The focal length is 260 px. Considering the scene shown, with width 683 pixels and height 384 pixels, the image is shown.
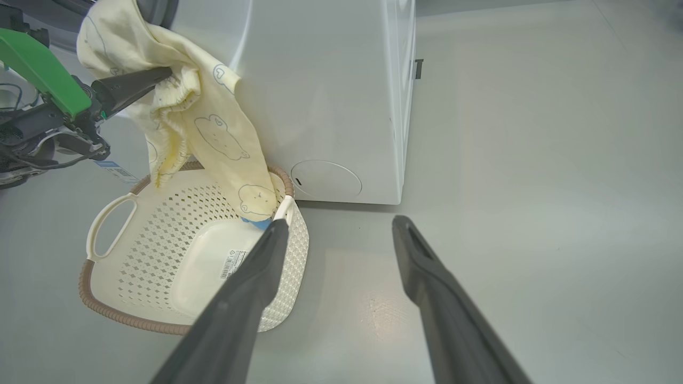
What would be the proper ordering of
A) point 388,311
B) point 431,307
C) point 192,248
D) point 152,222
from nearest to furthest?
1. point 431,307
2. point 388,311
3. point 152,222
4. point 192,248

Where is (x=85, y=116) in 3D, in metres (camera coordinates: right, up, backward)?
(-0.216, 0.061, -0.212)

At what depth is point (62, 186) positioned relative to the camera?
72.0cm

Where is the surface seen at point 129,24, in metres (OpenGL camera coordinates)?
(-0.200, 0.156, -0.239)

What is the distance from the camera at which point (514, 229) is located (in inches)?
14.94

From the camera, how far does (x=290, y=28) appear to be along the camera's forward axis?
209mm

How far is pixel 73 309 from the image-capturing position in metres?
0.482

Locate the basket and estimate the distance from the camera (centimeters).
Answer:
(106, 304), 32.7 centimeters

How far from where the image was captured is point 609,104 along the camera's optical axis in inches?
18.16

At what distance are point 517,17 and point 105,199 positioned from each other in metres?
1.147

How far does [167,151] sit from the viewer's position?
1.108 ft

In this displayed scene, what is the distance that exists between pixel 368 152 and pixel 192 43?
21.6 cm

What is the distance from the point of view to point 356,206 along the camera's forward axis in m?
0.459

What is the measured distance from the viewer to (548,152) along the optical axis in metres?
0.436

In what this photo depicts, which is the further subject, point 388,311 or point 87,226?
point 87,226

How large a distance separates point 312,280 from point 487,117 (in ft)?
1.452

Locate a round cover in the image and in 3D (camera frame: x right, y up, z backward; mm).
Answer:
(325, 178), at (-23, 16, -388)

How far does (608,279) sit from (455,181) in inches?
9.07

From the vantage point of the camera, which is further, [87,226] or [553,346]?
[87,226]

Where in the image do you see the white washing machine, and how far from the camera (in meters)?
(330, 79), 0.242 meters

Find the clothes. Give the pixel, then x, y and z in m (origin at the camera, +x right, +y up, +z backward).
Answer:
(214,133), at (-0.156, 0.068, -0.320)
